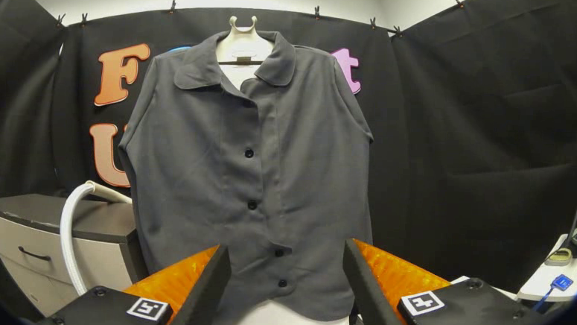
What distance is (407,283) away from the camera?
0.09m

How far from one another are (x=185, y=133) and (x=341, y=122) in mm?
279

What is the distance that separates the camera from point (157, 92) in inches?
15.20

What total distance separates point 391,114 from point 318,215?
108.7cm

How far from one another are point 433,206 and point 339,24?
4.343 feet

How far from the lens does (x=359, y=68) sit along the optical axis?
4.040ft

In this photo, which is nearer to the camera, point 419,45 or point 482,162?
point 482,162

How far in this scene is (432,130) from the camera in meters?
1.15

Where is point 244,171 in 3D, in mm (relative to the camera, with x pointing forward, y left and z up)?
(393, 71, -16)

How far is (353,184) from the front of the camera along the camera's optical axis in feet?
1.37

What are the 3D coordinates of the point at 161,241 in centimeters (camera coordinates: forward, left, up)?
(34.7, 20.8, -15.2)

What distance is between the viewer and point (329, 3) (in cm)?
142.6

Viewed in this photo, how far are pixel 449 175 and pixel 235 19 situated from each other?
1225 millimetres

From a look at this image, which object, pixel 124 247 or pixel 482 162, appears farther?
pixel 482 162

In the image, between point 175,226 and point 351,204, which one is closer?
point 175,226

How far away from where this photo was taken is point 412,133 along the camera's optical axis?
4.174ft

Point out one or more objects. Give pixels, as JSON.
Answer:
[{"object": "cabinet", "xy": [49, 242]}]

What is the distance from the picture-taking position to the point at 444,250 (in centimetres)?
105.9
